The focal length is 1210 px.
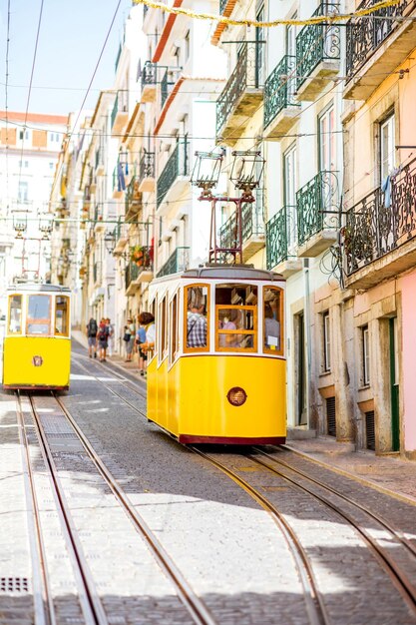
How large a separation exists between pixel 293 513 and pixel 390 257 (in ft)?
19.1

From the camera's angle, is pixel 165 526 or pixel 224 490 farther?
pixel 224 490

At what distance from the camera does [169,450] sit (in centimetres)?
1612

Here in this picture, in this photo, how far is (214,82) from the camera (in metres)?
35.2

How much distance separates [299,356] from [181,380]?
23.2ft

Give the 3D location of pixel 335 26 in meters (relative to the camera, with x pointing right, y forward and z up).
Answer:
(2.05, 19.34, 4.58)

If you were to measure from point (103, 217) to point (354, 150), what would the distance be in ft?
136

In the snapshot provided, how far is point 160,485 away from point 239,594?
4906mm

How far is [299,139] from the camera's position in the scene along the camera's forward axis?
22.5 metres

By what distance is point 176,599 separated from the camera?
760cm

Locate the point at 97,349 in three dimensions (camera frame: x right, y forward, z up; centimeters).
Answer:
(-391, 4262, -132)

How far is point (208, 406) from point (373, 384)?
124 inches

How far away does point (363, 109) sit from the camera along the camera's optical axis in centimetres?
1867

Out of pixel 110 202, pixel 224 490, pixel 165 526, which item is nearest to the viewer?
pixel 165 526

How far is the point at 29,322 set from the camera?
85.3ft

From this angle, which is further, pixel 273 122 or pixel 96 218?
pixel 96 218

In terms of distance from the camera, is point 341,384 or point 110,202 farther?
point 110,202

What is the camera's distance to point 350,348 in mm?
19297

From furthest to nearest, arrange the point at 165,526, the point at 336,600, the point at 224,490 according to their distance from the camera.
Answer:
the point at 224,490 > the point at 165,526 > the point at 336,600

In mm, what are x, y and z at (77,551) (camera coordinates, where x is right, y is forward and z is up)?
(-972, 8984, -1778)

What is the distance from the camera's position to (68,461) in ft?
48.1

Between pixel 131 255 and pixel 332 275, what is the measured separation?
2735cm

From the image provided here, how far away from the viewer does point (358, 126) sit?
18.9 metres
